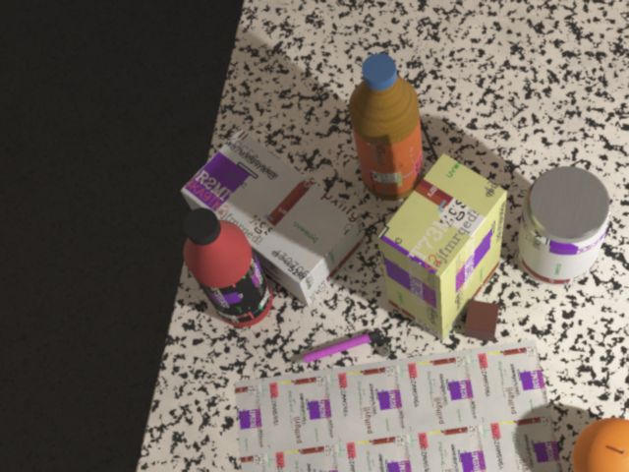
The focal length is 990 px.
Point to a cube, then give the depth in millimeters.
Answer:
(481, 321), 945 millimeters

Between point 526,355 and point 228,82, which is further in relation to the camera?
point 228,82

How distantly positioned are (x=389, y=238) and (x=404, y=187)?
0.192 metres

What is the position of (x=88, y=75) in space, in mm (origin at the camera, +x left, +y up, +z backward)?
(527, 375, -2316)

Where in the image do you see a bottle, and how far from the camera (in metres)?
(226, 268), 0.877 metres

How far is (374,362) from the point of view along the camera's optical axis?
972 millimetres

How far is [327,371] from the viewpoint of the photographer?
0.975 meters

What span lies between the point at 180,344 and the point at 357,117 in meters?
0.296

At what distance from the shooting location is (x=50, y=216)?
2.179m

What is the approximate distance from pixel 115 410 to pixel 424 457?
46.25 inches

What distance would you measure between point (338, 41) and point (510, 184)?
26.2 centimetres

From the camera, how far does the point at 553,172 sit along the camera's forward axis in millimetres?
899

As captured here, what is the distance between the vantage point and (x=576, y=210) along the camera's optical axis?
881 millimetres

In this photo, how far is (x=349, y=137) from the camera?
1.076 metres

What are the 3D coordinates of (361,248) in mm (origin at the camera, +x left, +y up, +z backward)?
(-48, -13, -1020)

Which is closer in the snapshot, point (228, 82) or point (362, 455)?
point (362, 455)

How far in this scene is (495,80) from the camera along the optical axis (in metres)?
1.080

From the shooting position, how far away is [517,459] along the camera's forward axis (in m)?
0.918
